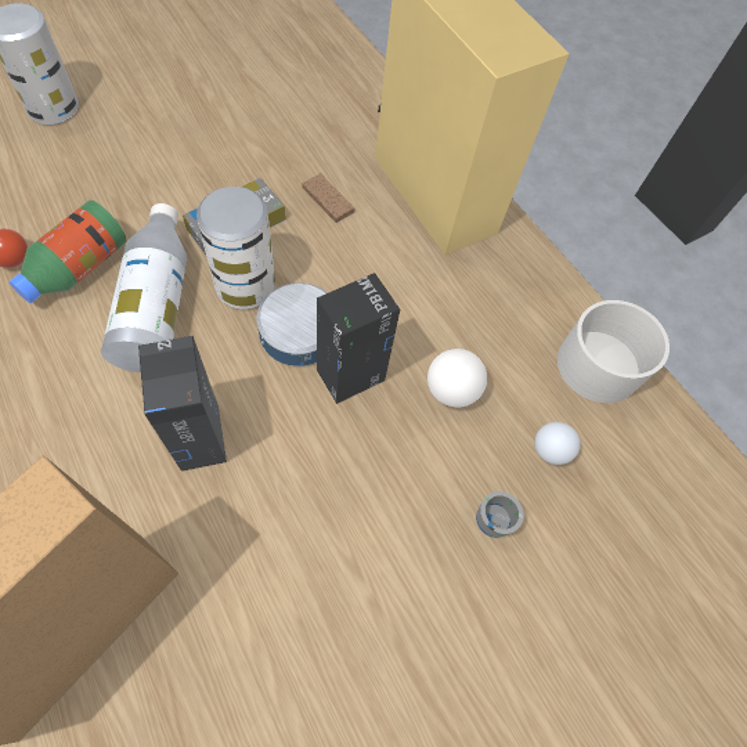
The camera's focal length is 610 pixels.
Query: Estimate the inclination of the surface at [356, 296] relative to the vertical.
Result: 90 degrees
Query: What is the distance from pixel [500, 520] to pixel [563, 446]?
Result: 3.5 in
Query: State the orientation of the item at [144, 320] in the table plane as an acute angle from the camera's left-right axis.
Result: 90 degrees
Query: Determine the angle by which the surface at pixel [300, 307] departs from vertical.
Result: 90 degrees
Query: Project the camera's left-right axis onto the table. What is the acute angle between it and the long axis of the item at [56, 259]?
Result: 54 degrees
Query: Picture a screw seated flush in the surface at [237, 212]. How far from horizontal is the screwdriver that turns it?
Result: 90 degrees
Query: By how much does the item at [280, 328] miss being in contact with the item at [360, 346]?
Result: 0.3 in
